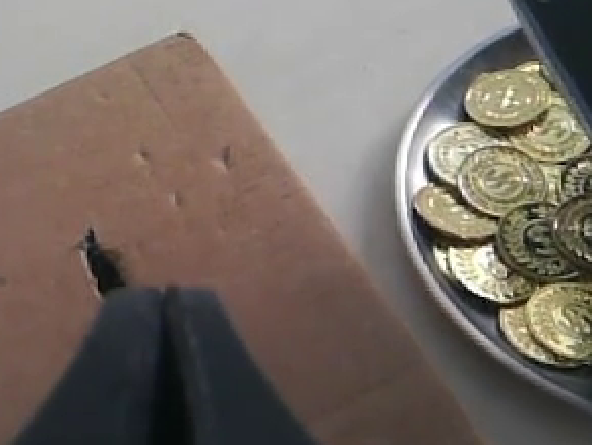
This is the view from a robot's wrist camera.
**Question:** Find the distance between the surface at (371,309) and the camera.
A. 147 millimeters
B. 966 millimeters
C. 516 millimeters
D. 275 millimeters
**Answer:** D

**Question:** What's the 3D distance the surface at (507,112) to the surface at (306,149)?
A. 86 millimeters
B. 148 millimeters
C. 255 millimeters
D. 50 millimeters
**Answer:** A

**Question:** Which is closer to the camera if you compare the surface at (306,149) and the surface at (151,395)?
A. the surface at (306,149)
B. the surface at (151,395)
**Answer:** B

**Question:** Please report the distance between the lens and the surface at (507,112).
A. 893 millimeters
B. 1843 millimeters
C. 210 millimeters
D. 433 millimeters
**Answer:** D

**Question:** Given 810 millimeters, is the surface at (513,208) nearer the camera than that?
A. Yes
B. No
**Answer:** A

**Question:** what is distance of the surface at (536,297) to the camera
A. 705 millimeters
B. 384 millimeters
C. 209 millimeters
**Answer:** B

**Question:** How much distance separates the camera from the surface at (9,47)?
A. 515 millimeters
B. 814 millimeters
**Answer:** A

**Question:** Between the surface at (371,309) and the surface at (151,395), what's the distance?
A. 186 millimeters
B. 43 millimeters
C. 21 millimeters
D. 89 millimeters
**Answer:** A

